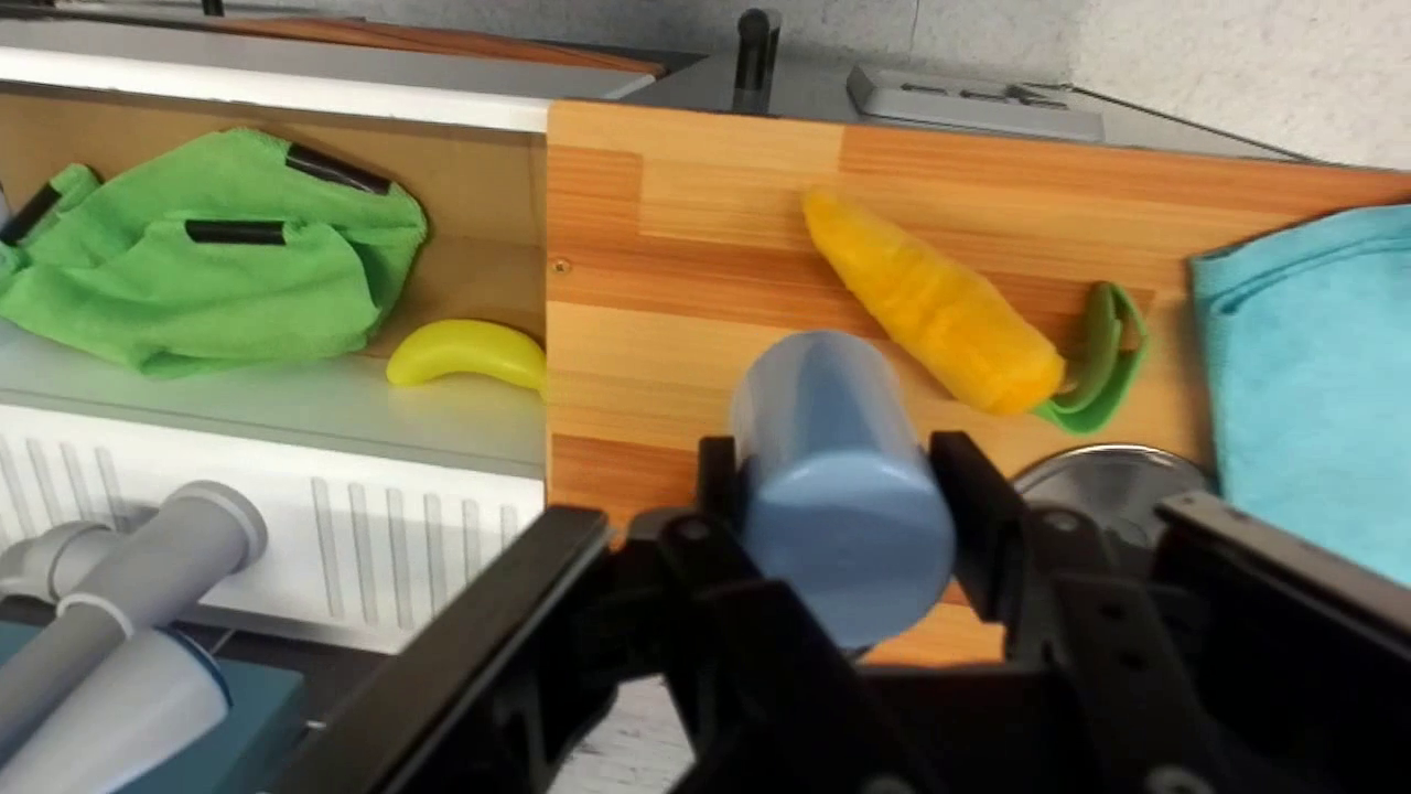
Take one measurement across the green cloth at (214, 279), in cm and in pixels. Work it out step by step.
Real size ≈ 11.7 cm
Endpoints: (200, 136), (224, 369)
Apparent size = √((224 - 200)² + (369 - 136)²) = 234 px
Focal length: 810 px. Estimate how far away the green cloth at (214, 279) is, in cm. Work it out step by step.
Distance from the camera = focal length · real size / apparent size = 810 · 11.7 / 234 = 40.5 cm
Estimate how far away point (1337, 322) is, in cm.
27.5
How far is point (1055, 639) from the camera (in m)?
0.097
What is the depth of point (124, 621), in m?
0.337
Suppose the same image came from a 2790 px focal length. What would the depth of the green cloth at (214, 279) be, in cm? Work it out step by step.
Distance from the camera = focal length · real size / apparent size = 2790 · 11.7 / 234 = 139.5 cm
